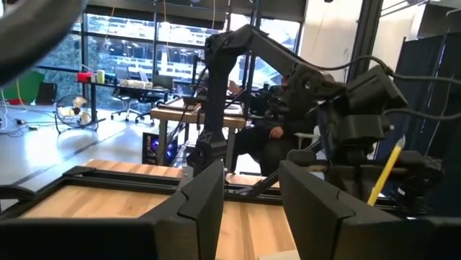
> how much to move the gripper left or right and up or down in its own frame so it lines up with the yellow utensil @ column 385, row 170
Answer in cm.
right 20.7 centimetres; down 10.7 centimetres
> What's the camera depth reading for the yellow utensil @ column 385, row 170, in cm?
around 32.9 centimetres
